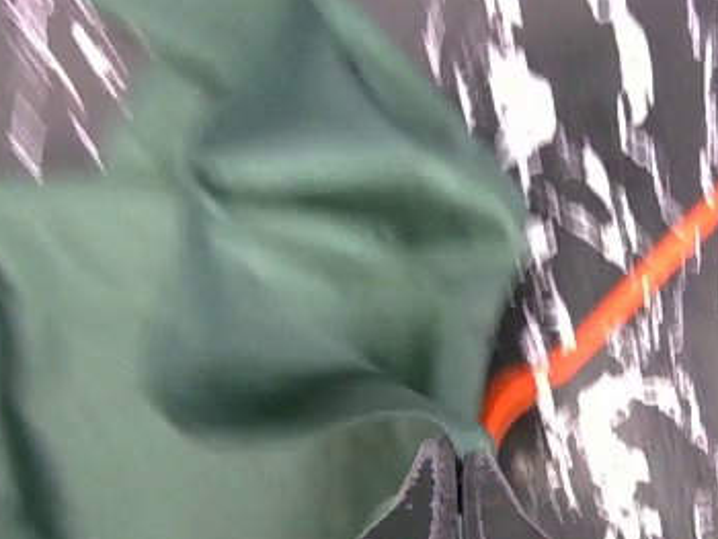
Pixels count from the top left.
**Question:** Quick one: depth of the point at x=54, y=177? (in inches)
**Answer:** 15.6 inches.

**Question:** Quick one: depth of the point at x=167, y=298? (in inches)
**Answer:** 14.6 inches.

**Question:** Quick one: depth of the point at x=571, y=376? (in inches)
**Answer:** 13.8 inches.

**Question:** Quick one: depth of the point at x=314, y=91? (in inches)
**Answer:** 14.7 inches.

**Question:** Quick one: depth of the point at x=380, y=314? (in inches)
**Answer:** 13.7 inches.

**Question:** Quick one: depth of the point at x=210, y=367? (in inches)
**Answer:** 13.9 inches.

